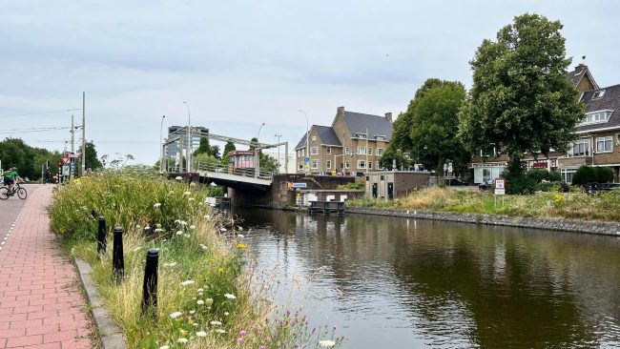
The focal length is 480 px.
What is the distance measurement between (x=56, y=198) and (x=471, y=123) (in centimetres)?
2866

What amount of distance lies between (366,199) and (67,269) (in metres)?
35.8

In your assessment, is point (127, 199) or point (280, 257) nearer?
point (127, 199)

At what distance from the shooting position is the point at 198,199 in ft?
38.0

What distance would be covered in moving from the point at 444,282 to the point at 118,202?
788cm

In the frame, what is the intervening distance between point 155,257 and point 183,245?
4871mm

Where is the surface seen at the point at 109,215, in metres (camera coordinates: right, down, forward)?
(-4.15, 0.86, 9.98)

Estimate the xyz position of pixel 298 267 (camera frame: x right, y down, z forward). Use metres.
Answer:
(-0.34, 2.67, 13.84)

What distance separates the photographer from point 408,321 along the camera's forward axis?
8.77m

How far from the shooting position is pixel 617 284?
38.2ft

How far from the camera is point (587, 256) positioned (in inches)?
627

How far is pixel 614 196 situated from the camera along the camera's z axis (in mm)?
23484

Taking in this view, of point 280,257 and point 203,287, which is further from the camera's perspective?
point 280,257

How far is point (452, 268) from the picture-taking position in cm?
1383

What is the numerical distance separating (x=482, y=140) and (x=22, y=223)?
94.5 ft

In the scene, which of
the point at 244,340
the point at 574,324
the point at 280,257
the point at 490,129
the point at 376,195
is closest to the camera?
the point at 244,340

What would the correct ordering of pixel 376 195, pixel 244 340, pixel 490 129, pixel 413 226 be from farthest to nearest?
pixel 376 195, pixel 490 129, pixel 413 226, pixel 244 340

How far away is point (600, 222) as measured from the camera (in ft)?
73.5

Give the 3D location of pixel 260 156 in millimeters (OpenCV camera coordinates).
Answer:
(-7886, -2833, 77500)

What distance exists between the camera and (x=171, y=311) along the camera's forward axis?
522 cm

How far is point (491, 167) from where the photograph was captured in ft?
160

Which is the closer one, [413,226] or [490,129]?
[413,226]

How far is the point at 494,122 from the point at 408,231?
12.6 metres
